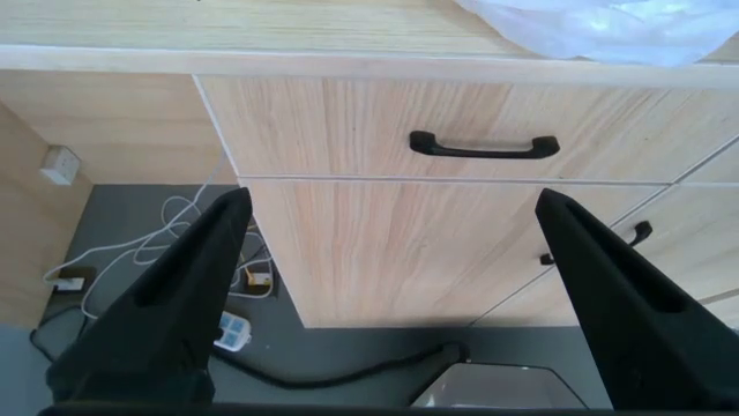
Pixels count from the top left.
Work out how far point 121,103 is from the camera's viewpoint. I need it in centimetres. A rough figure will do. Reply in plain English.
In camera coordinates, point 121,103 has a depth of 81 centimetres.

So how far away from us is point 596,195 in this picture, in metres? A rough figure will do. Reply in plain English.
The depth of point 596,195 is 0.39 metres.

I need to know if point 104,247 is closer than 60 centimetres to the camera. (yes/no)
no

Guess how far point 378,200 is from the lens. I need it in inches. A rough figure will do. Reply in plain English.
The distance from the camera to point 378,200 is 15 inches.

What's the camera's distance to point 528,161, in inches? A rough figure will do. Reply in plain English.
The camera sees point 528,161 at a depth of 13 inches.

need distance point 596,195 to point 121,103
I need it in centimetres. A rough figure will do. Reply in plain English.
The vector from point 596,195 to point 121,103 has a length of 88 centimetres.

